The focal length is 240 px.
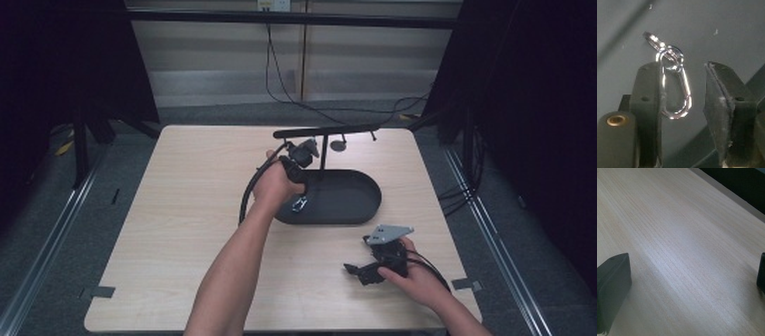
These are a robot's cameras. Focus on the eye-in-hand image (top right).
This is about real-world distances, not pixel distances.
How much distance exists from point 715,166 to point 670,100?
0.05m

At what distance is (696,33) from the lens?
0.543ft

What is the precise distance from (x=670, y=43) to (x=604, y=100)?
0.192 feet

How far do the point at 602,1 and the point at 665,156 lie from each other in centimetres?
11.3

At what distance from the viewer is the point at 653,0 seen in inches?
6.29

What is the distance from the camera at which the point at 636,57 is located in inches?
6.33

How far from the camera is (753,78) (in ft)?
0.57

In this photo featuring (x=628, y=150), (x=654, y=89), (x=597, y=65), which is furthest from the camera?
(x=597, y=65)

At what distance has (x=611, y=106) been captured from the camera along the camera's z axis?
0.528 ft

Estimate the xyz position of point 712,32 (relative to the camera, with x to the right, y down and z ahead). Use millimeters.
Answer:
(21, -35, 167)

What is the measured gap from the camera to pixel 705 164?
16.9 centimetres

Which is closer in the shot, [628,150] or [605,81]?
[628,150]

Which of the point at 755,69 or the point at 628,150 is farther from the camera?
the point at 755,69

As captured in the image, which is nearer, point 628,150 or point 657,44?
point 628,150

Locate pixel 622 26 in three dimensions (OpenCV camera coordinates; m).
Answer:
(-0.040, -0.039, 0.158)

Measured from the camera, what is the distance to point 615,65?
0.523 feet

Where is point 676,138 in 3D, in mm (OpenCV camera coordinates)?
(-4, 37, 168)

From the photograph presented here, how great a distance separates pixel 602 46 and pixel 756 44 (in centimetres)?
10.7

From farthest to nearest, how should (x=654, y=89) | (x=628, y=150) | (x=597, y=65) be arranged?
(x=597, y=65) → (x=654, y=89) → (x=628, y=150)

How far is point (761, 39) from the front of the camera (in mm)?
172

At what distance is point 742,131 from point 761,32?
0.361ft

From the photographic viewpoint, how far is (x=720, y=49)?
169 mm
